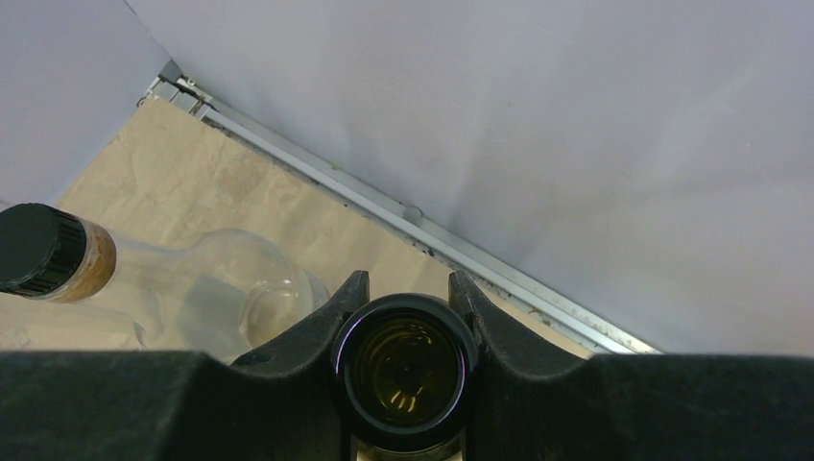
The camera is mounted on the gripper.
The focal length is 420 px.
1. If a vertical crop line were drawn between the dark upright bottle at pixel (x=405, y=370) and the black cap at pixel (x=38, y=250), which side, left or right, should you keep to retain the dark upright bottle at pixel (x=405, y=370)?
right
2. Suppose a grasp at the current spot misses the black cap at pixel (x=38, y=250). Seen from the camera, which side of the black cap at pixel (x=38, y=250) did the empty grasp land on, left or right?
right
